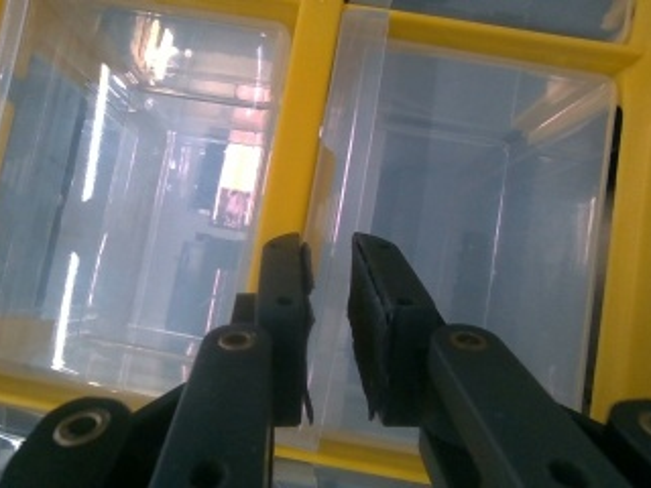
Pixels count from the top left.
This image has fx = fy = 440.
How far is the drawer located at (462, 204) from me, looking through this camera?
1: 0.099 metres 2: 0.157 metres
2

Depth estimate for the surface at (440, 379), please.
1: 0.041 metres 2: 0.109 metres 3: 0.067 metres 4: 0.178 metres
3

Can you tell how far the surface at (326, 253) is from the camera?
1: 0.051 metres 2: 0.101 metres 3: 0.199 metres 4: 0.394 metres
2

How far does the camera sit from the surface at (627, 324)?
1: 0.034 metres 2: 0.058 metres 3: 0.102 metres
3

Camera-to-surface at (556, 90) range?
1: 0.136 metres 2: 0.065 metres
1

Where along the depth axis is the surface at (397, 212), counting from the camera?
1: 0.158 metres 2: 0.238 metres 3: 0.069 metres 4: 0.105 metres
1

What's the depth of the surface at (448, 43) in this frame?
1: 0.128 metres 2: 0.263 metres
1

